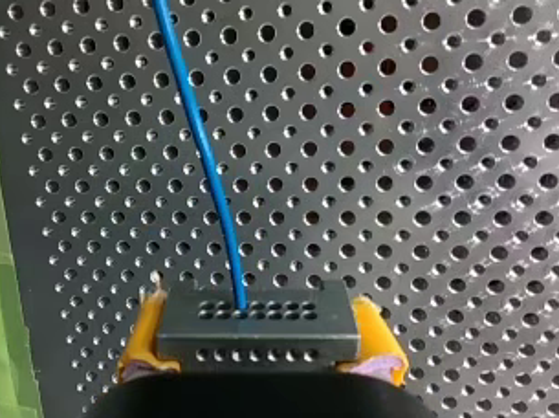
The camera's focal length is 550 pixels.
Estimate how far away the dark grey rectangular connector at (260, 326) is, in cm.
10.8
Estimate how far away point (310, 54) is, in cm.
28.4
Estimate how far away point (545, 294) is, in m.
0.31
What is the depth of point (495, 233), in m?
0.30
